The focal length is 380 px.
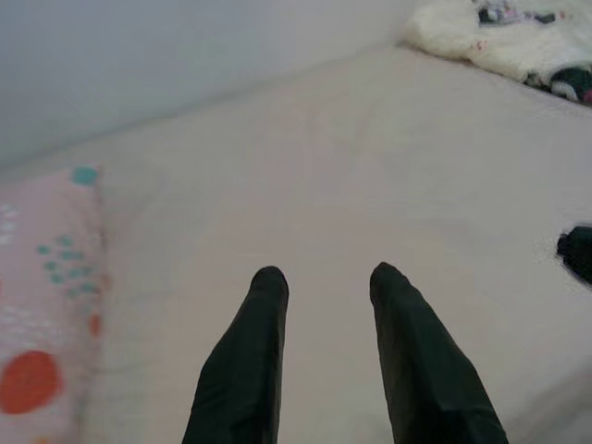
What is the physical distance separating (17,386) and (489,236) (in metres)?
0.548

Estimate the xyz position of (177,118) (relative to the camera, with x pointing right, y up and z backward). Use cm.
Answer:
(-27.7, 22.9, -84.8)

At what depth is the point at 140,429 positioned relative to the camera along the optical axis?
1.237ft

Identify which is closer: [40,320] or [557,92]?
[40,320]

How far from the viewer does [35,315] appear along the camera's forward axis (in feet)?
1.138

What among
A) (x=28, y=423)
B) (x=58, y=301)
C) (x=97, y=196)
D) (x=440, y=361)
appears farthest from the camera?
(x=97, y=196)

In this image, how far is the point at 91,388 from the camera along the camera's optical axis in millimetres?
407

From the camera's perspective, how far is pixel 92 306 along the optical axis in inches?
17.16

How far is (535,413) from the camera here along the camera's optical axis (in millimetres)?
376

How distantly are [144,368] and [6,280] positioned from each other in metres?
0.168

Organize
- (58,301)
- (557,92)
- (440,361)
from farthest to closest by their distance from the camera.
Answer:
(557,92), (58,301), (440,361)

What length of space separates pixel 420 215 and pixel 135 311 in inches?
16.34

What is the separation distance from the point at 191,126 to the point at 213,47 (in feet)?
0.631

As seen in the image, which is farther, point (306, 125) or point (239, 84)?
point (239, 84)

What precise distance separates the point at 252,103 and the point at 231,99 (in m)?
0.058

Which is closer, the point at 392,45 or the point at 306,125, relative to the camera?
the point at 306,125

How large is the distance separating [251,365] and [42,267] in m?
0.413

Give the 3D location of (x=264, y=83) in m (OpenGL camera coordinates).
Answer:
(-0.088, 0.339, -0.933)

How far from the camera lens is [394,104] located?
80.6cm

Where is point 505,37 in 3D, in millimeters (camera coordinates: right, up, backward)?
(477, 423, -864)

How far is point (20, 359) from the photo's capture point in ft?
1.060

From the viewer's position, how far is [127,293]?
1.661ft

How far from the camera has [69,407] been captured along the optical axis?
1.128 ft
